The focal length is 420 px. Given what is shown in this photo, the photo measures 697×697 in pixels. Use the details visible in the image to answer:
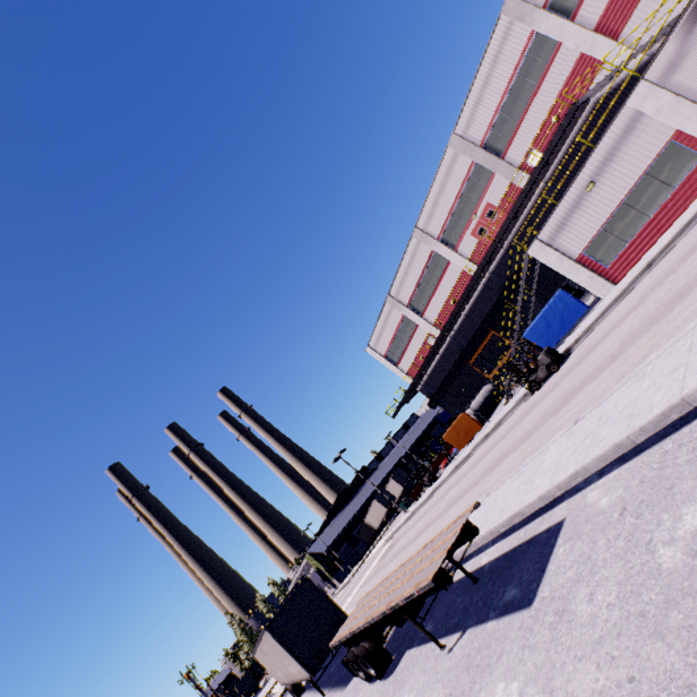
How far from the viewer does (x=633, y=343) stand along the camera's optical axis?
1266 cm

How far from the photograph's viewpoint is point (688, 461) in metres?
6.19

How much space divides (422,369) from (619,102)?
2471cm

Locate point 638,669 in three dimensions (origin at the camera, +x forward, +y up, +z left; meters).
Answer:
(4.32, -3.47, -3.14)

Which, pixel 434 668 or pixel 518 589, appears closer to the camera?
pixel 518 589

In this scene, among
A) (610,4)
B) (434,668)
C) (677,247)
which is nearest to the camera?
(434,668)

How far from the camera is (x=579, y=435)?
1012 centimetres

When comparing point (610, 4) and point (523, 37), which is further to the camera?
point (523, 37)

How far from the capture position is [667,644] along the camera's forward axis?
4220 mm

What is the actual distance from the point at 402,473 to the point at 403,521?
28.0 m

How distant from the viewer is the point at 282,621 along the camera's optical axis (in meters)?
17.4

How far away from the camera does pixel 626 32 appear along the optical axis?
23.7 meters

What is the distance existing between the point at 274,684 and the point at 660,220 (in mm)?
59480

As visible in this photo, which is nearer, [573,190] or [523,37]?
[573,190]

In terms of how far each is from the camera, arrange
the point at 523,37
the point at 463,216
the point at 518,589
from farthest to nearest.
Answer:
the point at 463,216
the point at 523,37
the point at 518,589

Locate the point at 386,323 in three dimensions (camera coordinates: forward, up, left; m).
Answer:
(45.75, 2.59, -4.30)

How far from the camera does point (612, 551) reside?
20.8ft

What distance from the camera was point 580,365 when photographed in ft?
57.5

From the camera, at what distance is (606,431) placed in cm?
864

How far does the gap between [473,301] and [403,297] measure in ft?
24.3

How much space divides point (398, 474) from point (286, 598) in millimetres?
53449

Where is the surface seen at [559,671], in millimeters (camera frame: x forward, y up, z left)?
(5435, -4368, -2865)

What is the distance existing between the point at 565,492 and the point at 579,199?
17.7m
